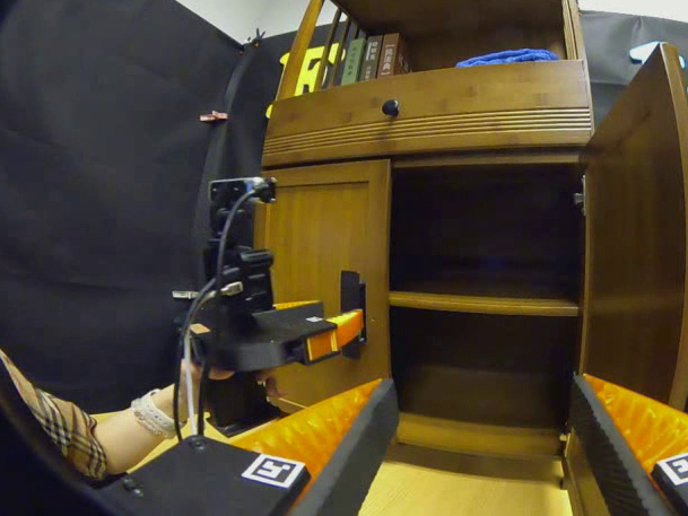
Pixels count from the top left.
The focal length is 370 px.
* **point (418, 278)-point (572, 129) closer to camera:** point (572, 129)
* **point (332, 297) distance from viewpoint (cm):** 57.1
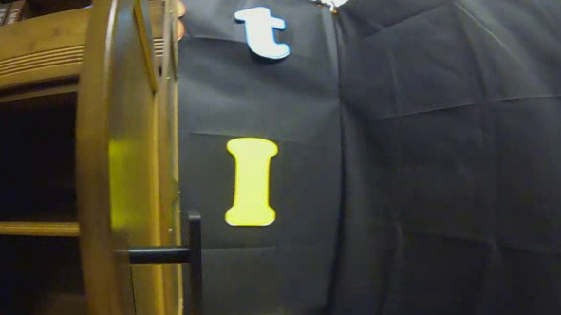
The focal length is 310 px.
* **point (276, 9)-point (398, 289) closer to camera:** point (398, 289)
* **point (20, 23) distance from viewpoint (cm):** 31.3
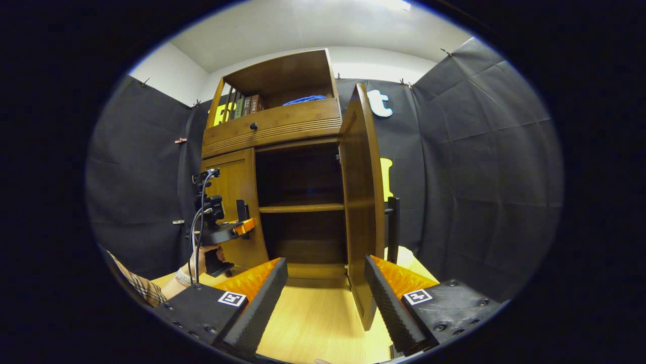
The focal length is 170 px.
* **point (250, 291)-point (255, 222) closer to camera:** point (250, 291)
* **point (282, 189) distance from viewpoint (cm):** 82.5
